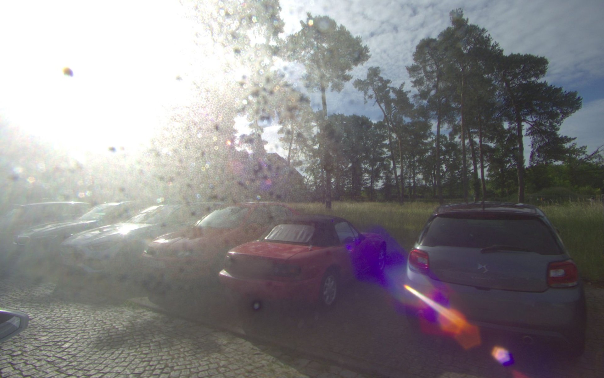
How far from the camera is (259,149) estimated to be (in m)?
16.5

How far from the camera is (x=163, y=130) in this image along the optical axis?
12970 millimetres

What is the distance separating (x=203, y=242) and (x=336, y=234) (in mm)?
2428

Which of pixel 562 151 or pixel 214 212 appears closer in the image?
pixel 214 212

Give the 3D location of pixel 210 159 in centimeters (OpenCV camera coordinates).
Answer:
(-422, -157, 1421)

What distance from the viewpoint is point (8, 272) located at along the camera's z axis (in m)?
7.06

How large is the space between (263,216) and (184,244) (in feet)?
7.20

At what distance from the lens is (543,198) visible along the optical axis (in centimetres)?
5517

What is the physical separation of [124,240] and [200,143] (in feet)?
28.8

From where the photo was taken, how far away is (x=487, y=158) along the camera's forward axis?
160 feet

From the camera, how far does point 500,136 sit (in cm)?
4246

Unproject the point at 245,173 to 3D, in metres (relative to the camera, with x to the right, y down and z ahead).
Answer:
(-3.25, -1.15, 17.69)

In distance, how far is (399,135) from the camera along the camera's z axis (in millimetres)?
55033

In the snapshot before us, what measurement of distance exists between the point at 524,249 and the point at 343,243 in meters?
2.44

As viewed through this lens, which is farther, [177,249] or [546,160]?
[546,160]

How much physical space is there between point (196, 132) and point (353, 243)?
413 inches

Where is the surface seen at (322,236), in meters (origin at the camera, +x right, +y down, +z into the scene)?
(0.31, 0.61, 4.65)

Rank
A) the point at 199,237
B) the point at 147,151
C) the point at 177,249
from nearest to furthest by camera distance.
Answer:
the point at 177,249, the point at 199,237, the point at 147,151

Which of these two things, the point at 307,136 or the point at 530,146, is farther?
the point at 307,136

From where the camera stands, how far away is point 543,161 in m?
39.0

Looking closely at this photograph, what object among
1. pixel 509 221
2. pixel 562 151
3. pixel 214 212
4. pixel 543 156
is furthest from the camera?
pixel 543 156

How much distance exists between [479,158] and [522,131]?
13.0 meters

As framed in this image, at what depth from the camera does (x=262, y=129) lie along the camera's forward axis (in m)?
16.7
